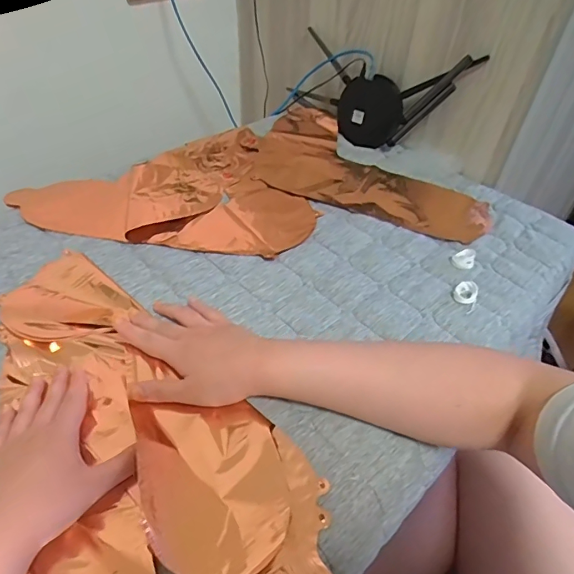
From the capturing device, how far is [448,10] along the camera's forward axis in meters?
0.607

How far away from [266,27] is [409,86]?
0.327 metres

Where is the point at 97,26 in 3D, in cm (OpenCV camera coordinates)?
(-33.7, -46.4, 79.0)

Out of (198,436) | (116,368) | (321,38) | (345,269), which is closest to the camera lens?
(198,436)

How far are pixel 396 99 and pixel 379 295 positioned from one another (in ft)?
1.199

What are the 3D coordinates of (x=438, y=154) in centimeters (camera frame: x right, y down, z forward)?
(24.8, -21.7, 72.4)

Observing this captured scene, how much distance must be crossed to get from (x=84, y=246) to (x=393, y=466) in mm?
445

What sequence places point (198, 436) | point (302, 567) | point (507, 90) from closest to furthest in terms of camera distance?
point (302, 567) → point (198, 436) → point (507, 90)

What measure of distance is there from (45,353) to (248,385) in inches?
8.39

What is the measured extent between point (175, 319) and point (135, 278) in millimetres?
96

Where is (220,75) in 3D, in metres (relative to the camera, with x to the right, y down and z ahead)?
(-0.143, -0.453, 0.947)

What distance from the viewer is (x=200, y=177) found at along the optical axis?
66.4 centimetres

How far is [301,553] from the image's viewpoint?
0.340 m

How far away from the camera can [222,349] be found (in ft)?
1.380

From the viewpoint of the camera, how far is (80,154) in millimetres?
901

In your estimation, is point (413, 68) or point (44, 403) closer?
point (44, 403)

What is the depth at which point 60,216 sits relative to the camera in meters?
0.592

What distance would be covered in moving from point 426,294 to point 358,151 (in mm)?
323

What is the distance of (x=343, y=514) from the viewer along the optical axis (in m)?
0.359

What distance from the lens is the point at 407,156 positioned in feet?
2.412

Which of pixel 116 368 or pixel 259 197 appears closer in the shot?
pixel 116 368

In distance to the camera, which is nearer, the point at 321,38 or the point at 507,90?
the point at 507,90

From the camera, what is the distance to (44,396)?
412 mm
